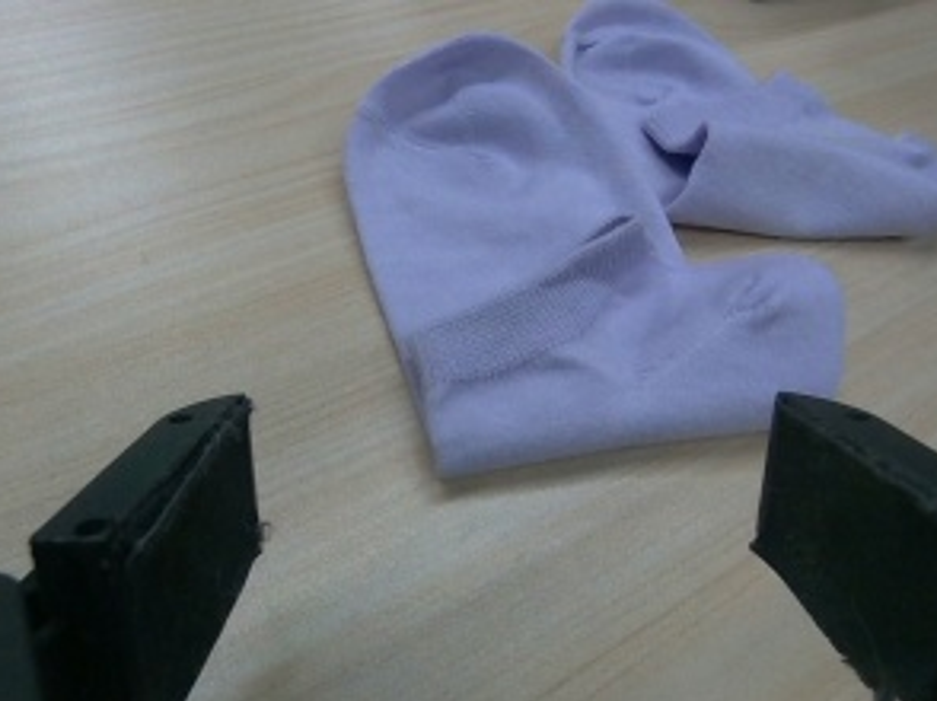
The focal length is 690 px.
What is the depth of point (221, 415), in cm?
8.9
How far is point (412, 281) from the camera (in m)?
0.174
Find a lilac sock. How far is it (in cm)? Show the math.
Pixel: (756, 167)
Edges: (562, 55), (900, 234)
Span in pixels = sqrt((900 - 562)^2 + (234 - 55)^2) = 382 px
True span: about 11.9 cm
Depth = focal length * true span / span in pixels = 690 * 11.9 / 382 = 21.5 cm
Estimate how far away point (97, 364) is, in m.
0.149
